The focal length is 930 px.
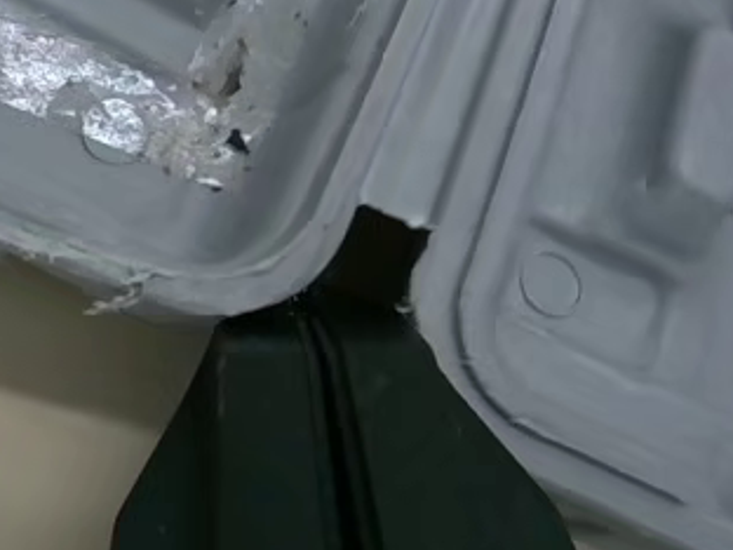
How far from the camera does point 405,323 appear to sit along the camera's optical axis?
3.29 inches

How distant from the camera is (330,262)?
0.084 m

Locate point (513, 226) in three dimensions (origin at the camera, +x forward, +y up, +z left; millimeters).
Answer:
(100, 5, -15)

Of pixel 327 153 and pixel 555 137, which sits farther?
pixel 555 137

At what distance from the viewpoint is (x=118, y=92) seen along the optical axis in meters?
0.097

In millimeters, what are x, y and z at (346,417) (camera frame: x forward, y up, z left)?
(71, -11, 2)

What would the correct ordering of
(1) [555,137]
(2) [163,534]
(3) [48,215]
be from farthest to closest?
(1) [555,137] → (3) [48,215] → (2) [163,534]

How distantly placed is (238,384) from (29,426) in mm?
32

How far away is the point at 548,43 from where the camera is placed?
0.349 feet

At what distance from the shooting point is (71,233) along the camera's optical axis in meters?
0.082

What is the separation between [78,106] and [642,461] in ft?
0.224

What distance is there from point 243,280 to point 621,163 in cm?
5.4

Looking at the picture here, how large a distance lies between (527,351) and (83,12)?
0.061m

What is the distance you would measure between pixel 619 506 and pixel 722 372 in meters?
0.026

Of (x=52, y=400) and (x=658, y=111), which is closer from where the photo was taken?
(x=52, y=400)

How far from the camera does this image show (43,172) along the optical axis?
0.297 feet

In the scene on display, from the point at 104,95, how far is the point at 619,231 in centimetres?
6.0

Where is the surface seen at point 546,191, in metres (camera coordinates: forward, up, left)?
(0.106, 0.009, -0.020)

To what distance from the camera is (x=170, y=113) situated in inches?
3.87

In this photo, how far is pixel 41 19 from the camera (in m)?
0.097

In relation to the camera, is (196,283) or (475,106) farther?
(475,106)

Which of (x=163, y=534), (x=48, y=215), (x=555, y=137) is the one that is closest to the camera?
(x=163, y=534)

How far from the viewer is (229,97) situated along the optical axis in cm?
10.1
